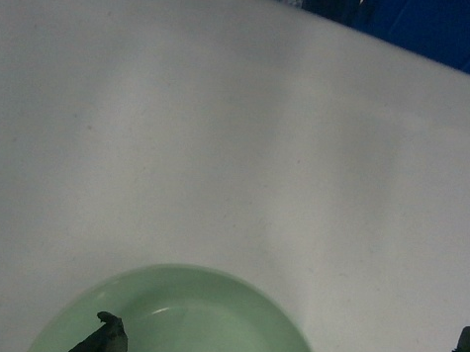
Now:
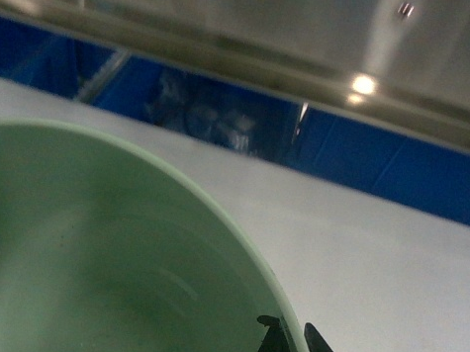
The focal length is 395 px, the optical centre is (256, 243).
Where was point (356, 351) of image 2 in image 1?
[440, 297]
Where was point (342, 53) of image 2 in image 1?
out of view
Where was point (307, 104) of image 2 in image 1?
out of view
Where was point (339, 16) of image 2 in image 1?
out of view
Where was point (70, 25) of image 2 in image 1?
out of view
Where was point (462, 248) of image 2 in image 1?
out of view
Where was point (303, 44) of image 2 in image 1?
out of view
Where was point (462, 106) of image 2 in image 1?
out of view
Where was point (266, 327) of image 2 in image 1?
on the gripper
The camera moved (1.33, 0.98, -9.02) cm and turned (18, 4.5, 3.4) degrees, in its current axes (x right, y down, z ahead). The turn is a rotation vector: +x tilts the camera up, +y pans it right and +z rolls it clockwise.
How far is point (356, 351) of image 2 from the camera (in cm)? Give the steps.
In image 1: (440, 297)
Lens distortion: small
Without the rotation = (440, 297) rotated by (-18, -4.5, -3.4) degrees = (425, 418)
Parallax in x = 425 - 356 = 69 px
Pixels from centre = 425 - 256 = 169 px
Depth = (focal length × move right - pixels from centre × move ahead) / parallax = (395 × 1.33 - 169 × (-9.02)) / 69 = (525.35 - (-1524.38)) / 69 = 2049.73 / 69 = 29.7 cm
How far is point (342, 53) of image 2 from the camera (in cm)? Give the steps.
In image 1: out of view, so can't triangulate
Estimated depth ≈ 25.6 cm
